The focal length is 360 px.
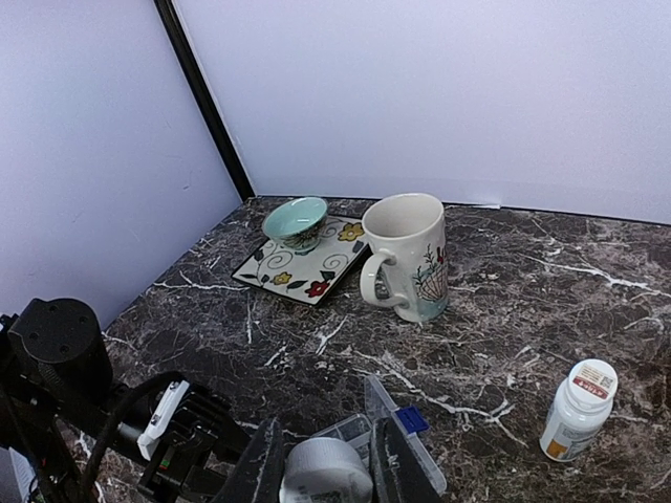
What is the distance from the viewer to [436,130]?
1.909 ft

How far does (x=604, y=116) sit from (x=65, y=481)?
0.950 metres

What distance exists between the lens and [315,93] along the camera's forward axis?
0.669 m

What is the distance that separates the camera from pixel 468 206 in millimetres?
600

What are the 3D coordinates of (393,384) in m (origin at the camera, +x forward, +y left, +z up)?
(0.376, -0.075, -0.146)

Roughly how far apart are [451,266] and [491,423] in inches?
9.74

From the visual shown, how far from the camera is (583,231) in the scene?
0.453m

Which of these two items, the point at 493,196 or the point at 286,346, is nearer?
the point at 286,346

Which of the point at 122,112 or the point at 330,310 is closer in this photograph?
the point at 330,310

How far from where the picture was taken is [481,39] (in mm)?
438

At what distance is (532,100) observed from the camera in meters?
0.452

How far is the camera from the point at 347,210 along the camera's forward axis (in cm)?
71.5

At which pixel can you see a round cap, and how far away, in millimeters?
(325, 478), 67 millimeters

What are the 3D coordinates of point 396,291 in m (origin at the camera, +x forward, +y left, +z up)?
(0.408, -0.082, -0.045)

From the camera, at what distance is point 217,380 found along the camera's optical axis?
1.495 feet

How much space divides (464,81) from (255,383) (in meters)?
0.540

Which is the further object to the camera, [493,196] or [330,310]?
[493,196]

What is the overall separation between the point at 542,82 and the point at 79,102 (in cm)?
85.6
